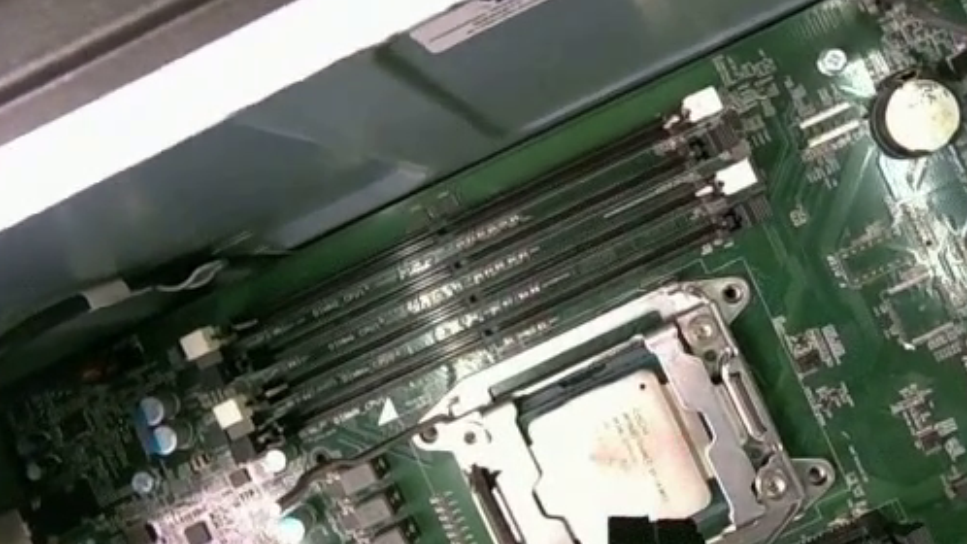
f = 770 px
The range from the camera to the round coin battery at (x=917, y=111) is 20.6 cm.
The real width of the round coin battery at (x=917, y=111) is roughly 2.4 cm.
